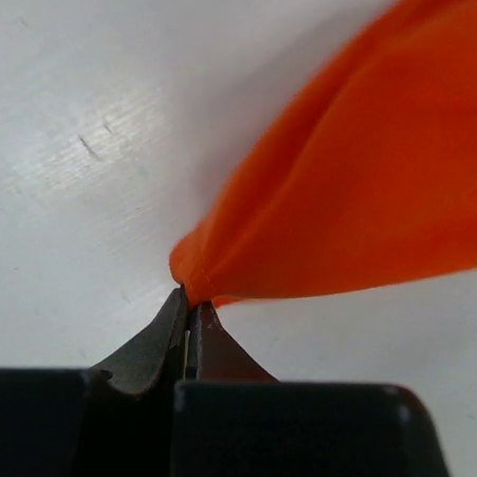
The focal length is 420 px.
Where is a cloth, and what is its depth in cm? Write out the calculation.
Location: (403, 169)
Edge pixels: (353, 40), (370, 287)
Size in the image = √((370 − 353)² + (287 − 40)²) = 248 px
Real size ≈ 14.5 cm
Depth = focal length × real size ÷ size in the image = 420 × 14.5 ÷ 248 = 24.6 cm
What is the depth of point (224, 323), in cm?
27.0
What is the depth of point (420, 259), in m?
0.256
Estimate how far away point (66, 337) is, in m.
0.266
